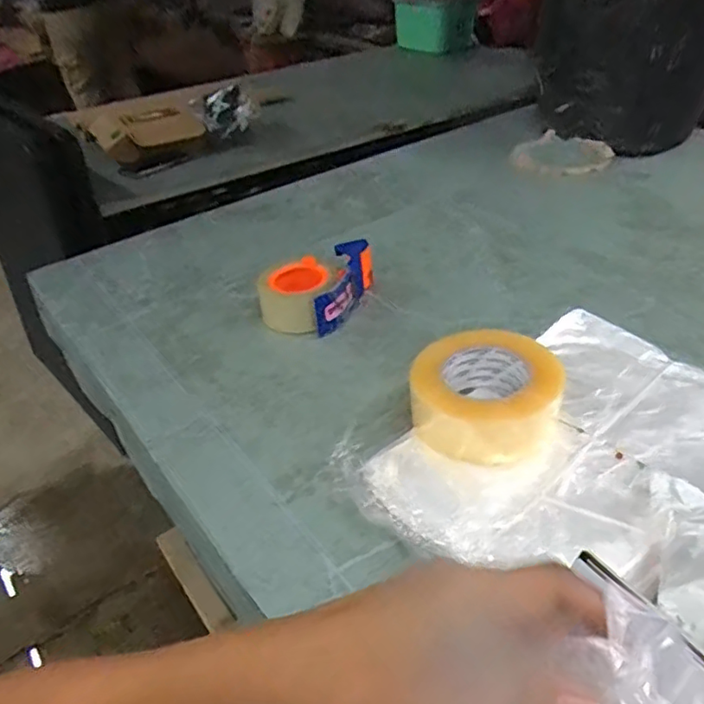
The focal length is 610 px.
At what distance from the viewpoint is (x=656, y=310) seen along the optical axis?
0.757m

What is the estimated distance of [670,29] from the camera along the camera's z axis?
106.0 cm

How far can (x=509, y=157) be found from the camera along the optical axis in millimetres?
1194

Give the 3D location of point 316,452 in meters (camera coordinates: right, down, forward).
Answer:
(-0.034, 0.096, 0.578)

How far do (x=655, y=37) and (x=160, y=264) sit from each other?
95.0 centimetres

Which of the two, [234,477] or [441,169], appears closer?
[234,477]

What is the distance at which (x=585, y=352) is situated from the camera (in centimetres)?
64.2

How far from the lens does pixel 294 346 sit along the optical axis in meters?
0.748

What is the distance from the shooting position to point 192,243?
100.5 cm

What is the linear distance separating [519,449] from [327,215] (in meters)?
0.694

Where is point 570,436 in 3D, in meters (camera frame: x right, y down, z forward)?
(0.195, 0.075, 0.542)

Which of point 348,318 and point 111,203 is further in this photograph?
point 111,203

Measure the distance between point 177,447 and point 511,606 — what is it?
464 mm

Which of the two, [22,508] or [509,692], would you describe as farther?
[22,508]

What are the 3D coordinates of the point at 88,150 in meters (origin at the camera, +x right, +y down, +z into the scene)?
(-0.827, -0.634, 1.906)

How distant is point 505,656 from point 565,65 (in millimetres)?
1294

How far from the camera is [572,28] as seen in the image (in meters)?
1.205

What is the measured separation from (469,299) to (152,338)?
0.414 meters

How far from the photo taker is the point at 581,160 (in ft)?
3.828

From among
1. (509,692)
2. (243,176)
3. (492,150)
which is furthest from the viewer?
(243,176)

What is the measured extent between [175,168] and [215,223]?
859mm

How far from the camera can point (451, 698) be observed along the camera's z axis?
0.213 metres

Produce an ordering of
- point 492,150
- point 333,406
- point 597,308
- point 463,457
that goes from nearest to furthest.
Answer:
point 463,457 < point 333,406 < point 597,308 < point 492,150
